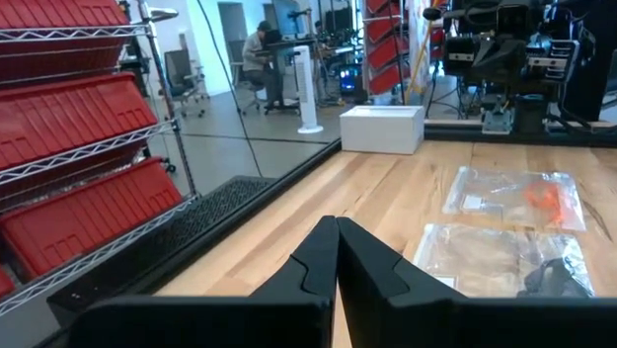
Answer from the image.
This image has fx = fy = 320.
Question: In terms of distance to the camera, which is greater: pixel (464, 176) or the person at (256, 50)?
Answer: The person at (256, 50).

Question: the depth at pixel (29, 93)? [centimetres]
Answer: 92.6 centimetres.

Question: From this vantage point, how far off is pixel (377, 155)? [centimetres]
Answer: 66.7 centimetres.

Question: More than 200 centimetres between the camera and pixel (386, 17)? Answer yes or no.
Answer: Yes.

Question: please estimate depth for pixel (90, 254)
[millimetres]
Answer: 1021 millimetres.

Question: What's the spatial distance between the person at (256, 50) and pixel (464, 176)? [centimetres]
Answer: 416.7 centimetres.

